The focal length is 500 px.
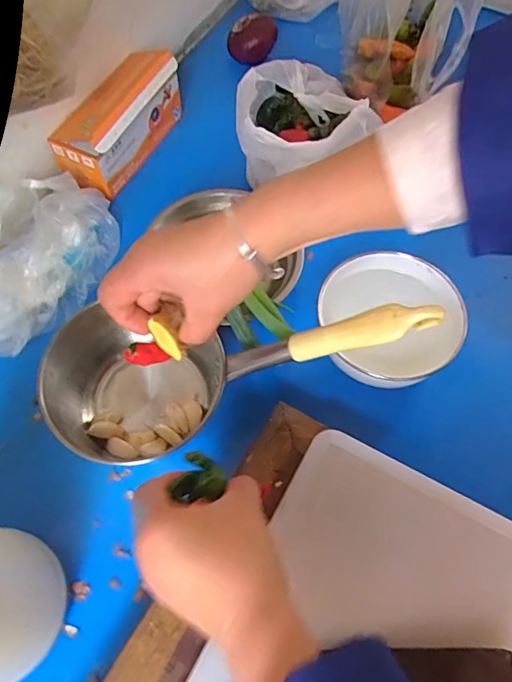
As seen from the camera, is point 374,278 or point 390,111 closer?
point 374,278

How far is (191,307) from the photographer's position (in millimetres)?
346

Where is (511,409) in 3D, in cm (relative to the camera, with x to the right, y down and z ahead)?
(26.0, 7.0, 50.4)

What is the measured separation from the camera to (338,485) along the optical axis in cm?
40.8

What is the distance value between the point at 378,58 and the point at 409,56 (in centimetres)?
4.0

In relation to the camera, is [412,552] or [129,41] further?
[129,41]

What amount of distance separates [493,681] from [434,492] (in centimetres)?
13.1

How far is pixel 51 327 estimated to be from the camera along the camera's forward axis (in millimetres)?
537

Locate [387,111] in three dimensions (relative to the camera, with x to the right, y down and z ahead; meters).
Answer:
(0.168, -0.292, 0.631)

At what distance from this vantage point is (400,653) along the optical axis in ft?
1.151

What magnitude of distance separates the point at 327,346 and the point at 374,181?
0.453 ft

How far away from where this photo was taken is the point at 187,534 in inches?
11.39

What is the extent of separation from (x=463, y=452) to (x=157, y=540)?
32.4 centimetres

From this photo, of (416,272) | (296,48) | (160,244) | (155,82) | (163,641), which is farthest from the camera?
(296,48)

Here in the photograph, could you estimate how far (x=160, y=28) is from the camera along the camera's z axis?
689 millimetres

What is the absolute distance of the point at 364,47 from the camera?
0.642 metres

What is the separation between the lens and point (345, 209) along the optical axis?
30.5cm

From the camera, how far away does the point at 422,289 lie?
1.677 feet

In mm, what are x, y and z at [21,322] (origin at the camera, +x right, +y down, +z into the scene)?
(-242, -19, 511)

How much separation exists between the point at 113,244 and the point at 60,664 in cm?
42.1

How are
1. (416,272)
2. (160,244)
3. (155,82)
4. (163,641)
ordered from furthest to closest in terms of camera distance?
(155,82)
(416,272)
(163,641)
(160,244)

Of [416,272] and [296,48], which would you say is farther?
[296,48]

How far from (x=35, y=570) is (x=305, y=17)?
32.40 inches
